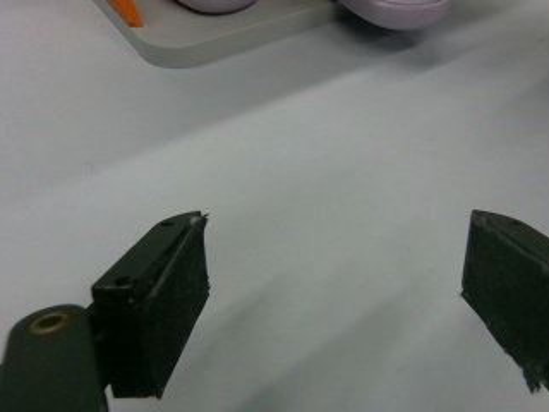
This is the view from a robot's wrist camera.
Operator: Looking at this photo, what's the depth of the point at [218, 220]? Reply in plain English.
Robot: Maybe 5.7 inches.
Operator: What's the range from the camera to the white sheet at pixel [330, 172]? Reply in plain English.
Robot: Depth: 6.2 inches.
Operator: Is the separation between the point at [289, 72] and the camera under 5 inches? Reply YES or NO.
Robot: NO
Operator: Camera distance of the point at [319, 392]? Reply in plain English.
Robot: 4.2 inches from the camera.
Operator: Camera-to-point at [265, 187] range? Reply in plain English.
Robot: It's roughly 6.0 inches from the lens.
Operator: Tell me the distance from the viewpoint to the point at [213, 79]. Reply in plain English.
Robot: It's roughly 7.8 inches from the lens.
